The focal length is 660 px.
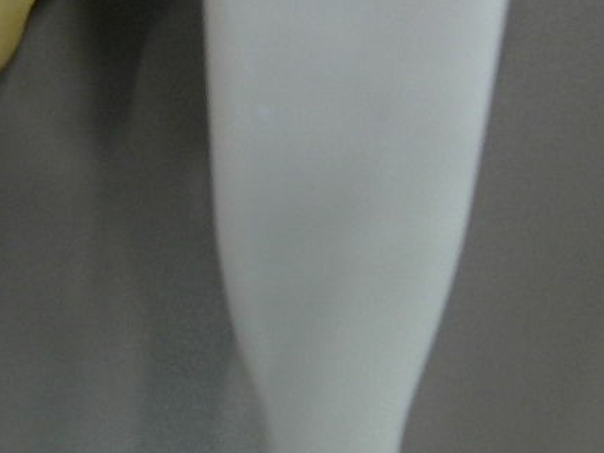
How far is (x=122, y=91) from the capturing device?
0.156 metres

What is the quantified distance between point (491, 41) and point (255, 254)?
0.075 metres

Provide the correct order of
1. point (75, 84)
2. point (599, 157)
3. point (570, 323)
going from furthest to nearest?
point (570, 323), point (599, 157), point (75, 84)

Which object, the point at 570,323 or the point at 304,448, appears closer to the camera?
the point at 304,448

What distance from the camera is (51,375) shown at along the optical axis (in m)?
0.192

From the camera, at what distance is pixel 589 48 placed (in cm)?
16.2

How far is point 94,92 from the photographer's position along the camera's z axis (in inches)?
6.15

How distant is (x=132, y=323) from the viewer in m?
0.186

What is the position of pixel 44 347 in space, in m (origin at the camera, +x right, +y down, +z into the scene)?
(-0.074, 0.035, 0.187)

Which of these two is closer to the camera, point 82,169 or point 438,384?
point 82,169

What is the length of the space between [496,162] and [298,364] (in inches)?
3.41

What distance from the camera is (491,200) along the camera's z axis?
17.7 cm

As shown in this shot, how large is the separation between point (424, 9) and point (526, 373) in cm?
13.6

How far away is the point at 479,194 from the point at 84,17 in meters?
0.109

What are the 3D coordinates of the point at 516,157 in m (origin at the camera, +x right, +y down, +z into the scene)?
(0.055, -0.018, 0.173)

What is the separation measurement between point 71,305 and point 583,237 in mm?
143

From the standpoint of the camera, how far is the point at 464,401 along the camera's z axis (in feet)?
0.677

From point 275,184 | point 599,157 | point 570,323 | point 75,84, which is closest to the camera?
point 275,184

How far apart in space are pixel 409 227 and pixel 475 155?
0.049 metres

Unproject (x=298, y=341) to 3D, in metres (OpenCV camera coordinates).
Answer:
(-0.001, 0.020, 0.113)

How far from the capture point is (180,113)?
16.0 cm

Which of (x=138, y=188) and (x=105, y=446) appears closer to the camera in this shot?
(x=138, y=188)

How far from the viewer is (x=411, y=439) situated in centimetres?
21.1
